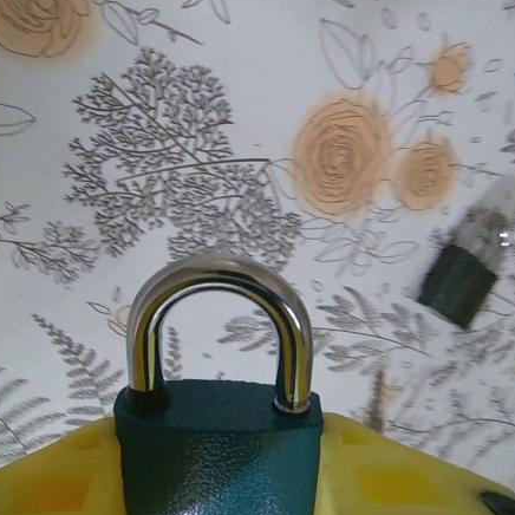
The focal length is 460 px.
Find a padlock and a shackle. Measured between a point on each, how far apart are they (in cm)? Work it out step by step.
Padlock: pixel (220, 455), depth ≈ 7.9 cm
Shackle: pixel (204, 272), depth ≈ 7.5 cm
Offset across the image ≈ 3.2 cm
Depth offset = 7.9 − 7.5 = 0.4 cm
Distance = √(offset across the image² + depth offset²) = √(3.2² + 0.4²) = 3.2 cm
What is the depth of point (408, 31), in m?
0.156
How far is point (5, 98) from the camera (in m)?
0.116
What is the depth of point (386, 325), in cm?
19.6
